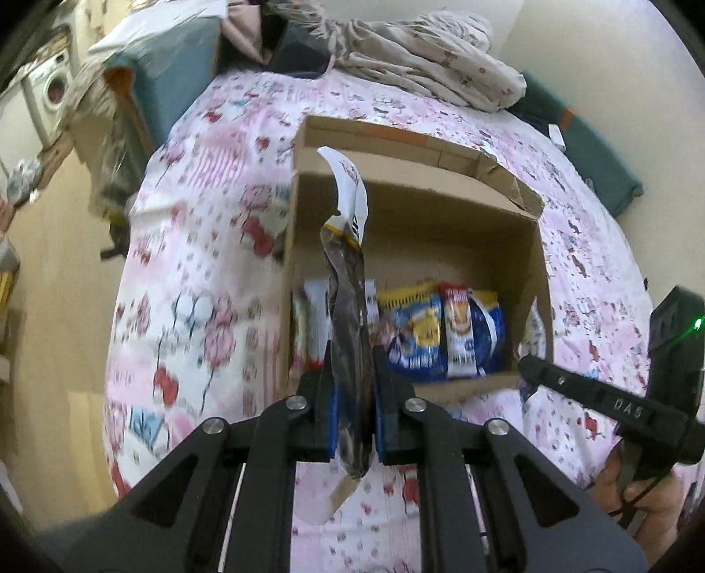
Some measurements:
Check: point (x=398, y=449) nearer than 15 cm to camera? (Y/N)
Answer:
Y
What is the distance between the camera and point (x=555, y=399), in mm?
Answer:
304 mm
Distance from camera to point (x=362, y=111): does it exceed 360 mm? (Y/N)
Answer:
Y
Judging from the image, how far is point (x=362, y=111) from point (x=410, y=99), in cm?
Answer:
22.3 cm
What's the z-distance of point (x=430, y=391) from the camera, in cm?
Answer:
21.7 cm
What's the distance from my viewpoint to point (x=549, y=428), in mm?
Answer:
282 mm
